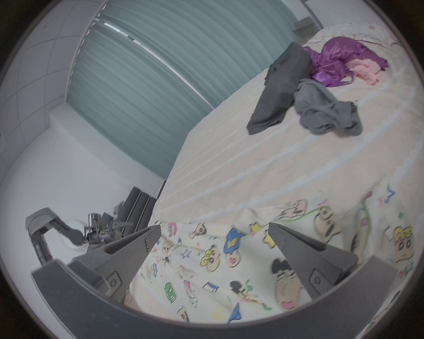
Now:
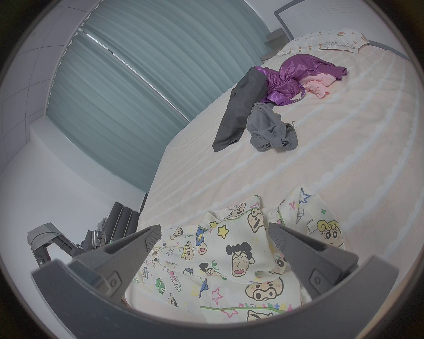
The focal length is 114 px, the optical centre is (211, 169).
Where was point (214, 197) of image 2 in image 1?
[253, 190]
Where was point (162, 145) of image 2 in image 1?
[184, 133]
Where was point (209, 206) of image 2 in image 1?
[246, 201]
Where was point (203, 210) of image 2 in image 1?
[237, 205]
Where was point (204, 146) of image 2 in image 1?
[235, 130]
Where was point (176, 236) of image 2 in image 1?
[196, 235]
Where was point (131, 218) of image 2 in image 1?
[148, 204]
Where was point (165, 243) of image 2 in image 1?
[181, 241]
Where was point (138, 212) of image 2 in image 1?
[155, 199]
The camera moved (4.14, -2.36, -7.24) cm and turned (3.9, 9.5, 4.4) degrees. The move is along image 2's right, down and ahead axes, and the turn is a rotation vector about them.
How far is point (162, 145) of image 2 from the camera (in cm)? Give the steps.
Same point in image 1: (184, 133)
Lens distortion: small
Without the rotation = (184, 133) rotated by (-3.9, -9.5, -4.4) degrees = (161, 143)
Shift in y = 143 − 145 = -2 px, too small to triangulate
Depth ≈ 164.6 cm
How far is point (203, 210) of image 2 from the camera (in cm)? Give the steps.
Same point in image 1: (237, 205)
Lens distortion: small
Without the rotation = (237, 205) rotated by (-3.9, -9.5, -4.4) degrees = (221, 211)
Shift in x = 221 − 203 = 18 px
Pixels from centre = 221 − 211 = 10 px
Depth = (focal length × move right − pixels from centre × move ahead) ÷ shift = (114 × 4.14 − 10 × (-7.24)) ÷ 18 = (471.96 − (-72.4)) ÷ 18 = 544.36 ÷ 18 = 30.2 cm
